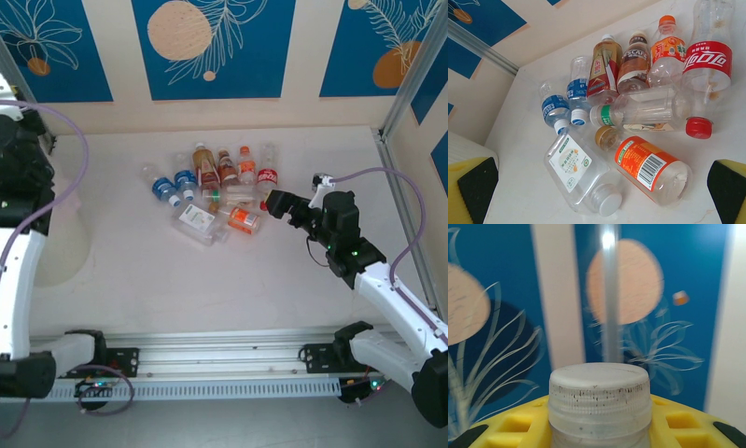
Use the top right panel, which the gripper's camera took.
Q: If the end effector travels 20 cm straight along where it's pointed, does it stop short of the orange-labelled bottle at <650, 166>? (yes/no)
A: No.
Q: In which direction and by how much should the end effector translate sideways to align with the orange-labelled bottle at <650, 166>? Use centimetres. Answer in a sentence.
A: The lateral offset of the orange-labelled bottle at <650, 166> from the gripper fingertips is 5.8 cm to the right.
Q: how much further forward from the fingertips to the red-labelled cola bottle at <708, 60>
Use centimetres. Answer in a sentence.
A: Measured along the approach axis, the fingertips are short of the red-labelled cola bottle at <708, 60> by 20.3 cm.
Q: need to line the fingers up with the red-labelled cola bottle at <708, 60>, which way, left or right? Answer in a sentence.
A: The red-labelled cola bottle at <708, 60> lies to the gripper's right.
